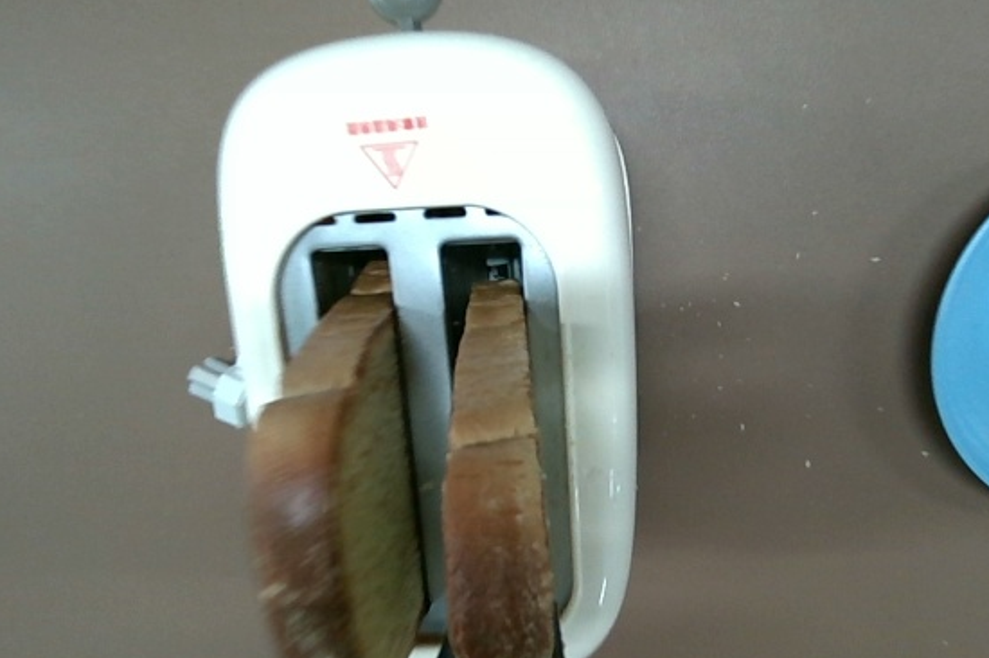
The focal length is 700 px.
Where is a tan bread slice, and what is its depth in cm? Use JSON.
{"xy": [495, 524], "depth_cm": 12.1}
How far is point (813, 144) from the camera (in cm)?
34.3
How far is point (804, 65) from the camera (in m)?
0.334
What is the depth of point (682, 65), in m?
0.339
